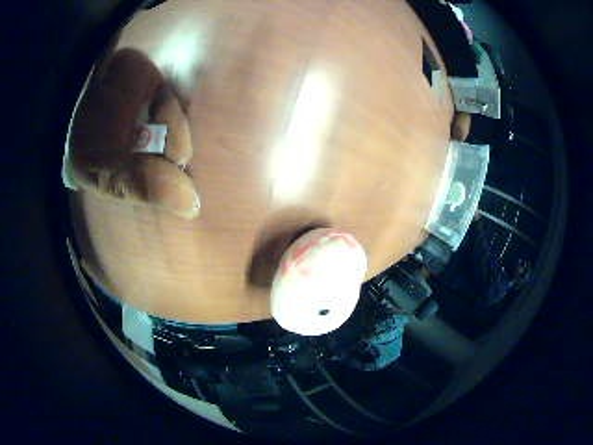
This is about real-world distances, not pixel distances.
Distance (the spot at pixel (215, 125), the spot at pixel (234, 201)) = 7 centimetres
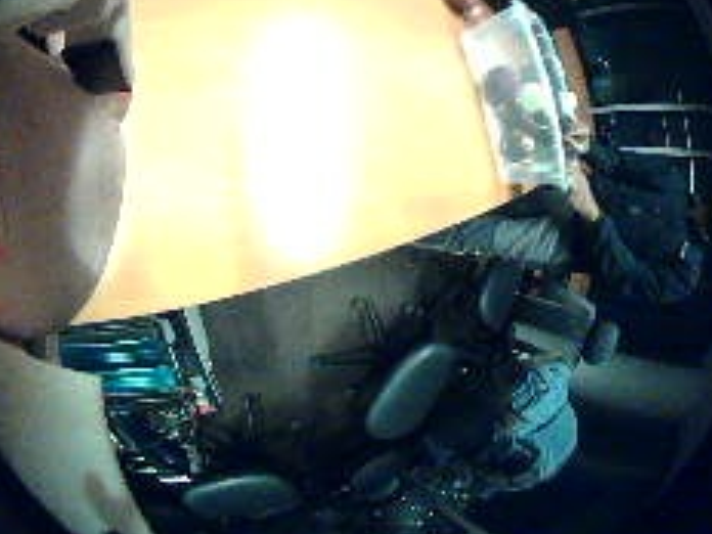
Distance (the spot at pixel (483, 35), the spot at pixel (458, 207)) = 44 centimetres
